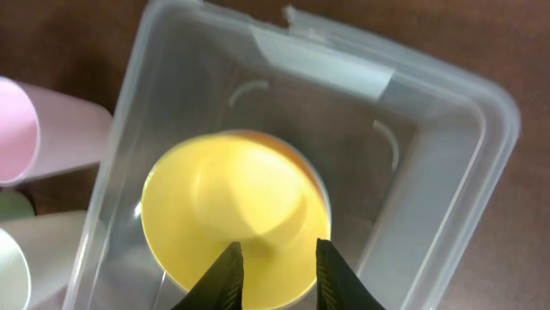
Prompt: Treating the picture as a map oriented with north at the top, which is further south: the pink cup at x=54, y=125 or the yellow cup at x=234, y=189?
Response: the yellow cup

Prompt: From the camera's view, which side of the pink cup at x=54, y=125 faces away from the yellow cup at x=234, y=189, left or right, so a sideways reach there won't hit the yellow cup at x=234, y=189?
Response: left

